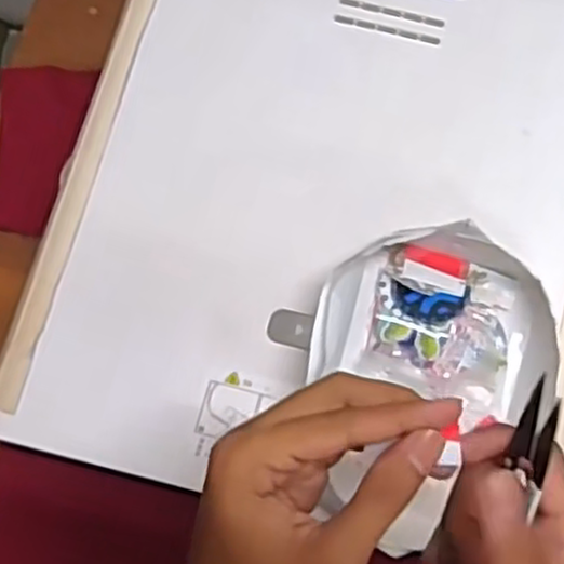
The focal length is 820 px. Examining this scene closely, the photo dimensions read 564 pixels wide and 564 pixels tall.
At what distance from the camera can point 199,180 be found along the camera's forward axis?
1.994 ft

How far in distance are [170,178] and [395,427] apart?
0.34 m

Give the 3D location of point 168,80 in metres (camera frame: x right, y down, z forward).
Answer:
(-0.084, -0.151, 0.623)

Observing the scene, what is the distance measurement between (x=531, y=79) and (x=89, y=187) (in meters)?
0.34

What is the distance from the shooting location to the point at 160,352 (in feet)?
1.90

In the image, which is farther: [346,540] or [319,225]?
[319,225]

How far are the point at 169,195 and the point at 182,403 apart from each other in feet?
0.50

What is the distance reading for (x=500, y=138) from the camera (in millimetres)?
592

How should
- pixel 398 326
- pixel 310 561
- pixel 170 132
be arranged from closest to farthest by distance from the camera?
pixel 310 561, pixel 398 326, pixel 170 132

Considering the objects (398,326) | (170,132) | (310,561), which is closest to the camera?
(310,561)

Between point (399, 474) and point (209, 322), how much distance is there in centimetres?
27.7

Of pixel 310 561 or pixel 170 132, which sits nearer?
pixel 310 561

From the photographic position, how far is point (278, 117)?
0.61 meters

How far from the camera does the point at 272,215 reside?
0.60 m

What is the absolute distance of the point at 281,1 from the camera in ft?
2.07

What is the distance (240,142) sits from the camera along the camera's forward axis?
2.002 ft

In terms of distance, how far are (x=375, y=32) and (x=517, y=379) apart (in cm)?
28.2

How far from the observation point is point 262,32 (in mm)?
626

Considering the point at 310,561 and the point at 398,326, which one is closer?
the point at 310,561

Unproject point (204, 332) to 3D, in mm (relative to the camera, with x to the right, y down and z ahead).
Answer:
(-53, 35, 580)

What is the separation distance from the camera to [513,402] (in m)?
0.54

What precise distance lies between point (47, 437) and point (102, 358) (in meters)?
0.06

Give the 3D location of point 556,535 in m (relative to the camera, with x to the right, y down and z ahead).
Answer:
(0.113, 0.105, 0.328)
